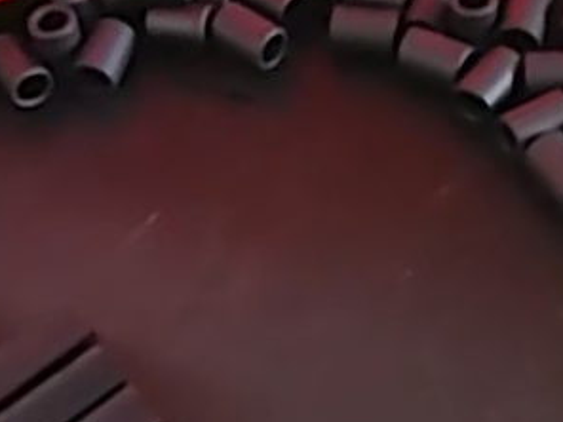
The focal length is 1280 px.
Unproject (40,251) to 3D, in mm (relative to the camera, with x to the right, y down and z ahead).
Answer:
(-63, 11, 347)

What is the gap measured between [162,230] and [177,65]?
60mm

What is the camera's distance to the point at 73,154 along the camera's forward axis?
0.373 meters

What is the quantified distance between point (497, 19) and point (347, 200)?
2.76 inches

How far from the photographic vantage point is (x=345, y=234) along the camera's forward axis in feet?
1.141

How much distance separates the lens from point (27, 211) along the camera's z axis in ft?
1.173

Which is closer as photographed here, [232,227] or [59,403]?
[59,403]

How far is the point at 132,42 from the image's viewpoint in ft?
1.263

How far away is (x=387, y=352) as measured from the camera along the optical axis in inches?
12.70

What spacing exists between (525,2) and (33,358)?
0.565ft

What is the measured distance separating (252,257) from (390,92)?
6.6cm

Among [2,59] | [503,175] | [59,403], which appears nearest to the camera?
[59,403]

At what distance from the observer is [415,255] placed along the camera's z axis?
34.0cm

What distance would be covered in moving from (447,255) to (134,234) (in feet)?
0.279

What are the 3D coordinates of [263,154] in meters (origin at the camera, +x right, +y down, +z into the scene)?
(-0.005, -0.016, 0.368)

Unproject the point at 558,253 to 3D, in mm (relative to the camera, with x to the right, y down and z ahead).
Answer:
(72, 11, 329)

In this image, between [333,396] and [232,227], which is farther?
[232,227]

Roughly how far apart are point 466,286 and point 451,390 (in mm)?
31

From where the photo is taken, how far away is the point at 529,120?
343 mm

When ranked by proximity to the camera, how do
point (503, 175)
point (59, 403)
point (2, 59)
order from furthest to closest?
point (2, 59) > point (503, 175) > point (59, 403)

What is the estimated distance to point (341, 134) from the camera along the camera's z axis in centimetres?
36.7

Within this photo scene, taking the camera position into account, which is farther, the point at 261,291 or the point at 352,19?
the point at 352,19

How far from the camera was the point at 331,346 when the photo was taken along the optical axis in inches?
12.77
